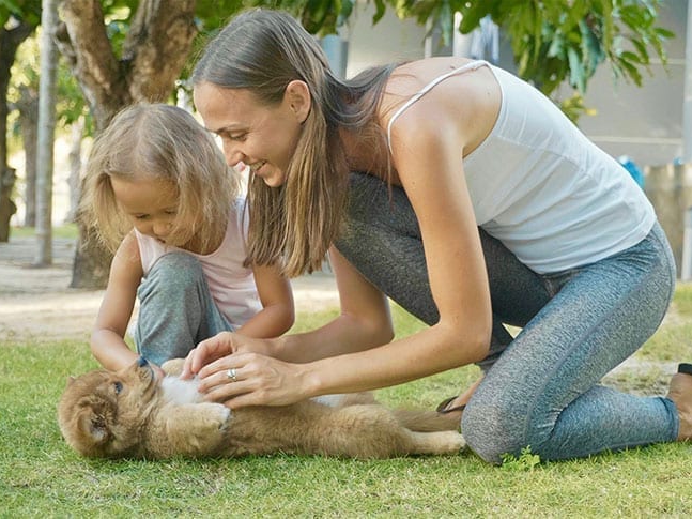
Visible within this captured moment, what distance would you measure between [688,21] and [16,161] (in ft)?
113

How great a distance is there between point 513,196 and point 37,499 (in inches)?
53.7

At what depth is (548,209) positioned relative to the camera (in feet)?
8.66

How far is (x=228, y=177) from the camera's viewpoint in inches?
117

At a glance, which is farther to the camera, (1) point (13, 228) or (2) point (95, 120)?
(1) point (13, 228)

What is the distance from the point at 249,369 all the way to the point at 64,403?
1.56 feet

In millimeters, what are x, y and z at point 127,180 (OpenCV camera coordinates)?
(-592, -215, 2720)

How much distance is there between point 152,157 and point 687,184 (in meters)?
7.43

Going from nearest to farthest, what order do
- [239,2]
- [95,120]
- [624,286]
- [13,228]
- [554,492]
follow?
[554,492], [624,286], [239,2], [95,120], [13,228]

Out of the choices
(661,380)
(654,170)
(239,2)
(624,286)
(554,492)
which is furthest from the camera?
(654,170)

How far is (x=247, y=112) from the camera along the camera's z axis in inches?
91.5

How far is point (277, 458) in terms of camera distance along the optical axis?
2511mm

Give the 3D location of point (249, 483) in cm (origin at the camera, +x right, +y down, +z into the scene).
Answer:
(-22, 51, 230)

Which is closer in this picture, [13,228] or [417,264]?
[417,264]

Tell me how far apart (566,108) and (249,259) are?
7030 mm

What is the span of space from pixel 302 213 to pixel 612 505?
97cm

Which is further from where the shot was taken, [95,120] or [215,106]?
[95,120]

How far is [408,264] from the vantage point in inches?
110

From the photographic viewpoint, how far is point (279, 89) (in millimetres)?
2331

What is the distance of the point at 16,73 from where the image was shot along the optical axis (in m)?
23.2

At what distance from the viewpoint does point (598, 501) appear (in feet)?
6.85

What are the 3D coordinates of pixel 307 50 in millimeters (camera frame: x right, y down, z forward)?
(-92, -497, 2383)

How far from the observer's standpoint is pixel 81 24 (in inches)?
226
